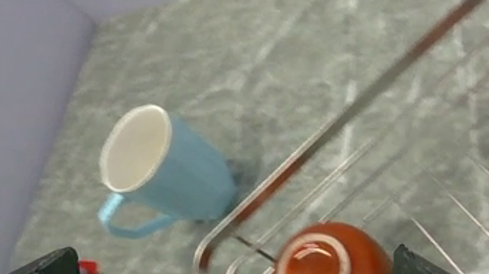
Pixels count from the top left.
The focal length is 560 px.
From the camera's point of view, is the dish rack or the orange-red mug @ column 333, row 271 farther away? The dish rack.
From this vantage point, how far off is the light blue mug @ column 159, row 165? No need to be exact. 18 inches.
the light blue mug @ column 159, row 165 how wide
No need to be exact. 4 inches.
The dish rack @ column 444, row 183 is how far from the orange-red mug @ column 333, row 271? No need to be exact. 5 inches.
